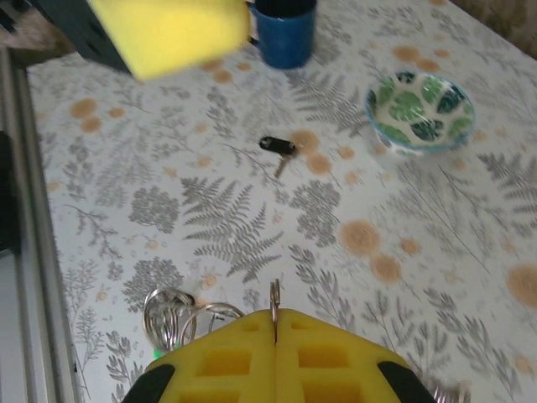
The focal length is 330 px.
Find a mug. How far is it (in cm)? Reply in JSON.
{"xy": [286, 21], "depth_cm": 42.2}
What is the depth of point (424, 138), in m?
0.408
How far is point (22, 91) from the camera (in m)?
0.507
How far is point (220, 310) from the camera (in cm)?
32.6
